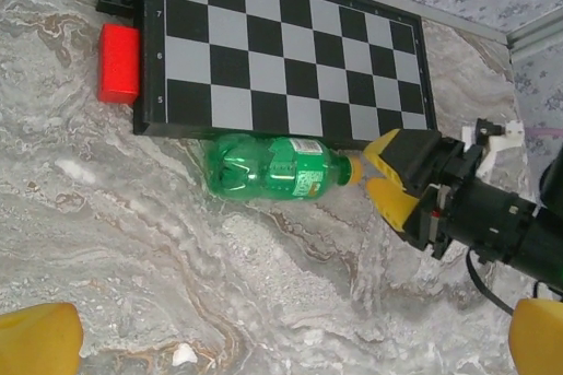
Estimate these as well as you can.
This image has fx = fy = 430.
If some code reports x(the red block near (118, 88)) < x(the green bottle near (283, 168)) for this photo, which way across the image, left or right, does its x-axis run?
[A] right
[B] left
A
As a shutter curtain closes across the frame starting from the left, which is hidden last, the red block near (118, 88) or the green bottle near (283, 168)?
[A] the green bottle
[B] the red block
A
